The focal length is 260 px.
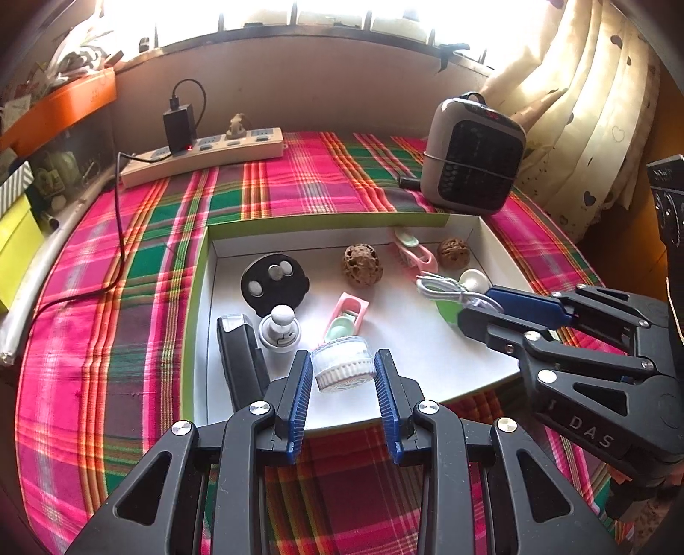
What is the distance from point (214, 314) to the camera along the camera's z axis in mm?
166

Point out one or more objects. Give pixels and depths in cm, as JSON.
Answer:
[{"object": "white ridged jar", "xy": [342, 368], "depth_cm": 10.4}]

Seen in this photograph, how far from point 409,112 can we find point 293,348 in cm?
53.5

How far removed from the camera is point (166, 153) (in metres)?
0.288

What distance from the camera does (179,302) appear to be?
0.559 feet

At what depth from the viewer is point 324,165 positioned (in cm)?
32.7

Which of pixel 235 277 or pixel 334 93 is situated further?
pixel 334 93

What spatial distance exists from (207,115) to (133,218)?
0.299 meters

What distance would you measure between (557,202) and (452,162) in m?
0.624

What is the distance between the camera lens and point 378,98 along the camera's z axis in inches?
16.63

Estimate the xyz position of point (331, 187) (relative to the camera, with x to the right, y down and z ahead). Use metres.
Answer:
(-0.012, -0.117, 0.285)

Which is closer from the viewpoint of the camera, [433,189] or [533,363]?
[533,363]

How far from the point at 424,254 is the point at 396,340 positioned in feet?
0.243

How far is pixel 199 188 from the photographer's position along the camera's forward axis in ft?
0.889

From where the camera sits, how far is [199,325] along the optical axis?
0.141m

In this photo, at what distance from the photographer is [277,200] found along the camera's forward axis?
10.06 inches

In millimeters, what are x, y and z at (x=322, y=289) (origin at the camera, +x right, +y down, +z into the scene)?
(-14, -1, 190)

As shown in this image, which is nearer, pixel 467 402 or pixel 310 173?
pixel 467 402
